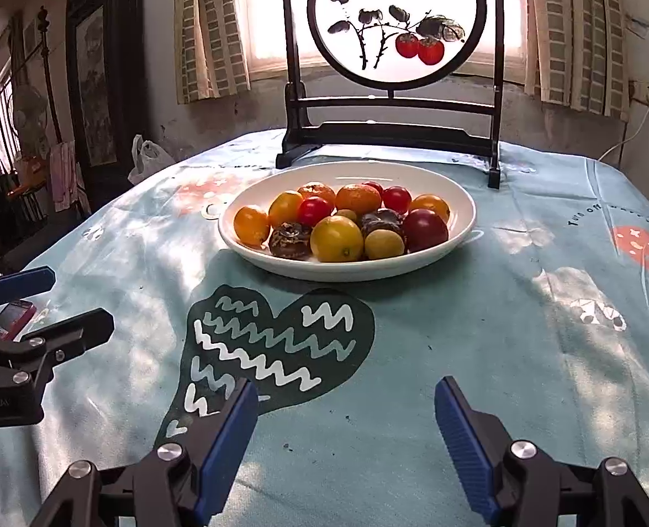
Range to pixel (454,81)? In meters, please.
0.951 m

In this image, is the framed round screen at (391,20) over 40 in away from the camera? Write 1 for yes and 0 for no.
0

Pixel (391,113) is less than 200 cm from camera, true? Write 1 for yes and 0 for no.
1

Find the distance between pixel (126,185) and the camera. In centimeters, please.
146.0 cm

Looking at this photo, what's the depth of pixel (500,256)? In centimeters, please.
28.6 cm

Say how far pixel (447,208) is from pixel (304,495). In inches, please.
10.4 in

